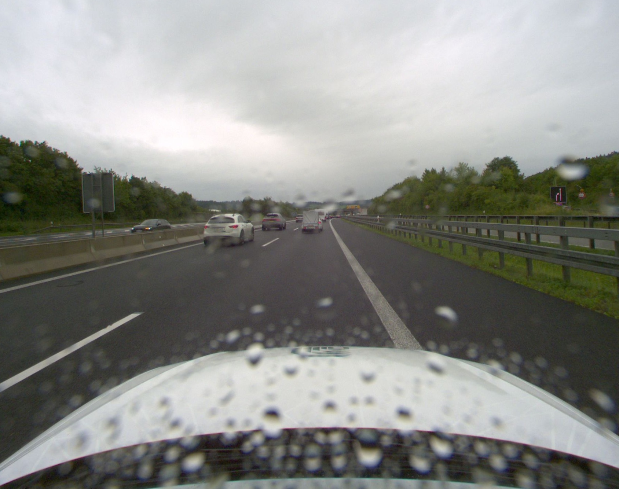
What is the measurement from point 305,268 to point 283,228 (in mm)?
25668

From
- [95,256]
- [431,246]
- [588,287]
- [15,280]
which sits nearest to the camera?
[588,287]

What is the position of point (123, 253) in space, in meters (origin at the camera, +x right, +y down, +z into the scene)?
(-7.27, 0.31, 14.17)

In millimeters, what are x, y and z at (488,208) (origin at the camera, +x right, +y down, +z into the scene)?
(23184, -4623, 45234)

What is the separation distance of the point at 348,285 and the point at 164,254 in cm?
978

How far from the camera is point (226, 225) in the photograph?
1733cm

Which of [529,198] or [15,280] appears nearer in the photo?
[15,280]

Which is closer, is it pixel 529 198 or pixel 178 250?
pixel 178 250

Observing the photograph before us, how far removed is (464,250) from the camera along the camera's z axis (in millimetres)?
14194

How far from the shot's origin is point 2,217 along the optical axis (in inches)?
1652

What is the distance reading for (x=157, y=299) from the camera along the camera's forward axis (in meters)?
6.72

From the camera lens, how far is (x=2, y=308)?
621cm

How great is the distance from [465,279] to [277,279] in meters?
4.27

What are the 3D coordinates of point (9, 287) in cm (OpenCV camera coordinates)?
(-665, 92, 815)

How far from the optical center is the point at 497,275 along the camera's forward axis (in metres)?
8.40

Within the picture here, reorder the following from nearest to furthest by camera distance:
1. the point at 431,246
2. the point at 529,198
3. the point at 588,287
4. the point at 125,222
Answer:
the point at 588,287
the point at 431,246
the point at 529,198
the point at 125,222

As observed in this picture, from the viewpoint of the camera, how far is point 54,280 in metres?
8.80

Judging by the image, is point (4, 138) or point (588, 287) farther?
point (4, 138)

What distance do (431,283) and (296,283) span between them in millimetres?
2882

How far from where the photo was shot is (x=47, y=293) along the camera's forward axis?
737 cm

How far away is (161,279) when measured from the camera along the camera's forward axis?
340 inches

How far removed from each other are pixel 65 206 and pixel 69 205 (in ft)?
8.64

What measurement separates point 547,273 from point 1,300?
11694mm
